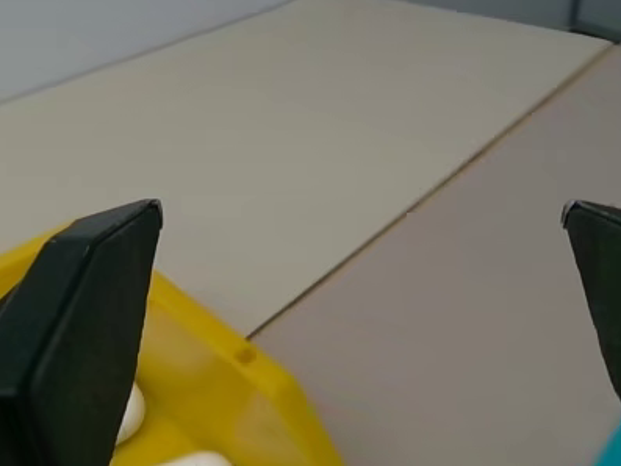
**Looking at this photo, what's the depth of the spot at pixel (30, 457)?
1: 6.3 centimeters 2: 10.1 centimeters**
1

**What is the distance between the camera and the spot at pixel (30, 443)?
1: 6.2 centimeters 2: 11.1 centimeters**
1

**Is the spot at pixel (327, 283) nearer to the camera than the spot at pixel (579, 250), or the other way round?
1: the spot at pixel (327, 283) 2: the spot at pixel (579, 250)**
2

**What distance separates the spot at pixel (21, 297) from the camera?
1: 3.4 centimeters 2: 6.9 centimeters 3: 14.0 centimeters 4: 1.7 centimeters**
2

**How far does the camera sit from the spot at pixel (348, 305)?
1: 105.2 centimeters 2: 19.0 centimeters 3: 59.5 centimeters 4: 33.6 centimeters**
4

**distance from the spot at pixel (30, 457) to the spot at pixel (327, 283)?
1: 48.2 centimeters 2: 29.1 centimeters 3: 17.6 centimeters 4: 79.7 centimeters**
2

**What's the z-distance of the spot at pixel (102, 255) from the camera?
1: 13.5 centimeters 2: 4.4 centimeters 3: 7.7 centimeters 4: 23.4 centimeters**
3

